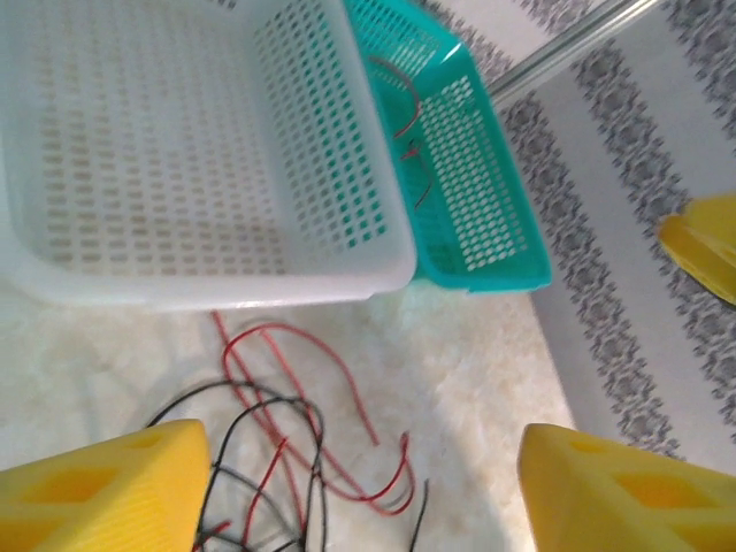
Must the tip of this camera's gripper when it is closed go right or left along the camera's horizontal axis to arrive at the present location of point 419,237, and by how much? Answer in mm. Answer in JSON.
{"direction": "right", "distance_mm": 46}

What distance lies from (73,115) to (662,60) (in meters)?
0.748

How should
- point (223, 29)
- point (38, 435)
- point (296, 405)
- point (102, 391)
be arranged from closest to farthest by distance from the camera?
1. point (38, 435)
2. point (102, 391)
3. point (296, 405)
4. point (223, 29)

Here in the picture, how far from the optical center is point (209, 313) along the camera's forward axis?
1.077ft

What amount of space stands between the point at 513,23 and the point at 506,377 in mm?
517

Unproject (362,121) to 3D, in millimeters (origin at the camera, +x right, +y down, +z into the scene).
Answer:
(2, -130, 370)

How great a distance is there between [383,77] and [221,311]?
1.366 ft

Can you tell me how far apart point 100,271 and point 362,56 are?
275 millimetres

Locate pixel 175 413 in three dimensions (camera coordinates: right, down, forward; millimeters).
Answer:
(-118, 85, 287)

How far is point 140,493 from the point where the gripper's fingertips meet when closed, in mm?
43

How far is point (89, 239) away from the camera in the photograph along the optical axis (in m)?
0.281

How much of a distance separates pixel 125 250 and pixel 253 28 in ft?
0.887

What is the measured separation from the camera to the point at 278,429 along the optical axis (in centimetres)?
33.4

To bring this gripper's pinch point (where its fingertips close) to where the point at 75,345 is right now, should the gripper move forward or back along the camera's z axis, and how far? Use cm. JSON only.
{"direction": "forward", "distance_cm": 16.8}

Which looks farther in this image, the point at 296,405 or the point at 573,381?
the point at 573,381

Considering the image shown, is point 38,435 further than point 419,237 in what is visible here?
No

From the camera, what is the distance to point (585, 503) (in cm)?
6.8

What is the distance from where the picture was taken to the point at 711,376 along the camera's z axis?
0.613 metres

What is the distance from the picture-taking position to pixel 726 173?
0.599 metres

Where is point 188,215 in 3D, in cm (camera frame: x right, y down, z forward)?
(-12.8, -4.8, 33.5)

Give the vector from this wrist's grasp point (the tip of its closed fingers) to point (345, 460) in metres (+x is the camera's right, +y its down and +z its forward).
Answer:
(-0.013, 0.112, 0.272)

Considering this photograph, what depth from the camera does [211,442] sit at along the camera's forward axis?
297 millimetres

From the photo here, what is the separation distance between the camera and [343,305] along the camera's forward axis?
0.425m

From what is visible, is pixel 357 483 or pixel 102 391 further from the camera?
pixel 357 483

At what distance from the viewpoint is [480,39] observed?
0.683 m

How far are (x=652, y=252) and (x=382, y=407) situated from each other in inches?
19.79

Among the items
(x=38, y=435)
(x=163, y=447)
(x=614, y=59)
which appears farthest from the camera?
(x=614, y=59)
